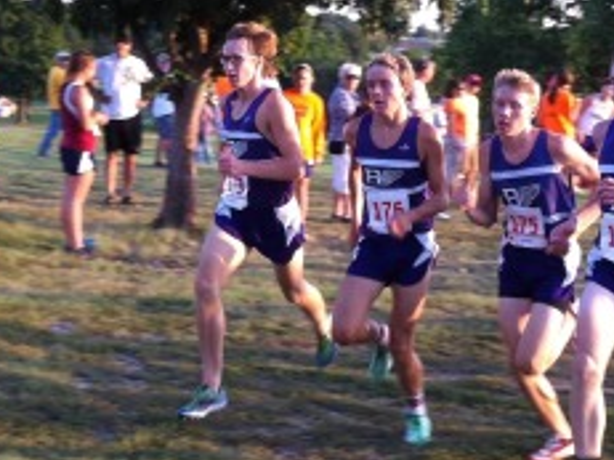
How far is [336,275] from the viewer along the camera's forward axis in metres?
12.5

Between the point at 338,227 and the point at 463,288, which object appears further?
the point at 338,227

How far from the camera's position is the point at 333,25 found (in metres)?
17.3

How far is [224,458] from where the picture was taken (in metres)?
6.38

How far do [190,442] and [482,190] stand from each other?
1957mm

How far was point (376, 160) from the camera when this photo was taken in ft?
22.4

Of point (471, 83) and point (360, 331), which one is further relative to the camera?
point (471, 83)

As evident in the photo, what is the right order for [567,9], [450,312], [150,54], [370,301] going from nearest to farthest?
1. [370,301]
2. [450,312]
3. [150,54]
4. [567,9]

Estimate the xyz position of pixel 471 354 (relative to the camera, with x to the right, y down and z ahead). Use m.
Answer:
(1.15, 0.87, 9.17)

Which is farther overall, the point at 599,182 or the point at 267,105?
the point at 267,105

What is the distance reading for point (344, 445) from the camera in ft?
22.0

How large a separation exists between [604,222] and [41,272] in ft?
22.0

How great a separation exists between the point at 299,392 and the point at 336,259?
230 inches

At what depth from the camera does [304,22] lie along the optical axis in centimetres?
1539

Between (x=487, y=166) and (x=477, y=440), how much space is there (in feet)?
4.85

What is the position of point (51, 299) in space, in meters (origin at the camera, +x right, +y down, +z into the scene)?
(-2.03, 0.55, 10.30)

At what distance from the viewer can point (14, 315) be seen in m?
9.51

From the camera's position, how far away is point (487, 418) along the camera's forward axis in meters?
7.40

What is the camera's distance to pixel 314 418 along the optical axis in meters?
7.23

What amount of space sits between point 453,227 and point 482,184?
419 inches

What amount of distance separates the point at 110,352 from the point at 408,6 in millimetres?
7671

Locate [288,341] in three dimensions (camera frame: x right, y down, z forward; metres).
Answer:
(-0.13, 0.79, 9.22)

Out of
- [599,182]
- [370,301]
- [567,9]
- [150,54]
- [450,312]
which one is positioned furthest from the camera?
[567,9]
